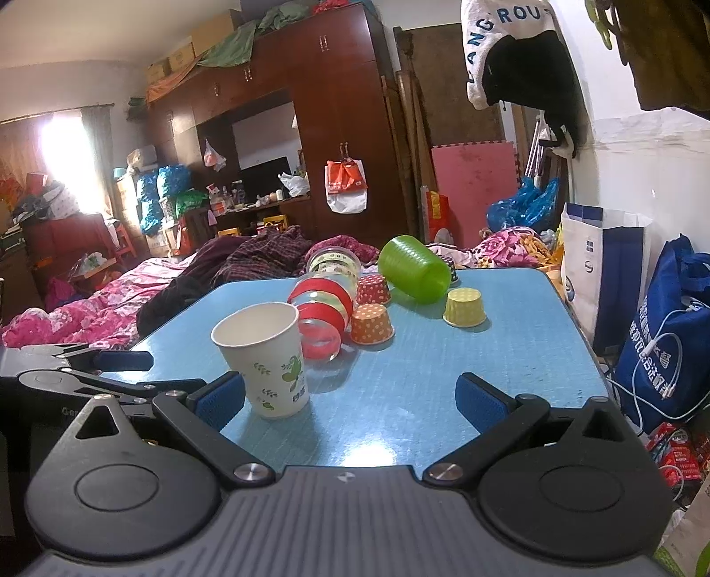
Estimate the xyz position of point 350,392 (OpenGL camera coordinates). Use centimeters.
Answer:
(-0.3, -7.7, -27.3)

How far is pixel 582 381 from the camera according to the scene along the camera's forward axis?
0.219 meters

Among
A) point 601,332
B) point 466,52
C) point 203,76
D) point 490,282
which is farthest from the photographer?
point 203,76

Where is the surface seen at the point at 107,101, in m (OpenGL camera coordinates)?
(-2.741, 2.219, -2.417)

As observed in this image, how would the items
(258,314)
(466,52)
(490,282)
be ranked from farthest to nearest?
(466,52) → (490,282) → (258,314)

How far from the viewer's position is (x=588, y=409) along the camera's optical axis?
7.1 cm

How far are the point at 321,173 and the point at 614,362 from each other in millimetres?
2294

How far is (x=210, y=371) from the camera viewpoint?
1.105 feet

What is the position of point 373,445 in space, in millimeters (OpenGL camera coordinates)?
(14, -100, -213)

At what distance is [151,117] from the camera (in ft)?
8.778

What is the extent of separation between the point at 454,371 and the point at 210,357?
0.895ft

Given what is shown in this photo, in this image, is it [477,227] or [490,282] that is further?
[477,227]

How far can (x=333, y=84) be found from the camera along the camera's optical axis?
2057mm

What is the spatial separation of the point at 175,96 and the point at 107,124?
37.21 inches

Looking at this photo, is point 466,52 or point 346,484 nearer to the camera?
point 346,484

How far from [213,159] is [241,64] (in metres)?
0.946

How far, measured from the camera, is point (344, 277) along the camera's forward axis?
38.0cm

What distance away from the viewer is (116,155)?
267.8cm

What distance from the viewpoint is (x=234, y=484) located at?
2.09 inches

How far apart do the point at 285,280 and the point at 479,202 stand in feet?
7.413

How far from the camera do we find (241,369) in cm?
22.9

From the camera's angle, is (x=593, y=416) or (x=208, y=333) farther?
(x=208, y=333)

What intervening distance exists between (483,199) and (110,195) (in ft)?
11.870
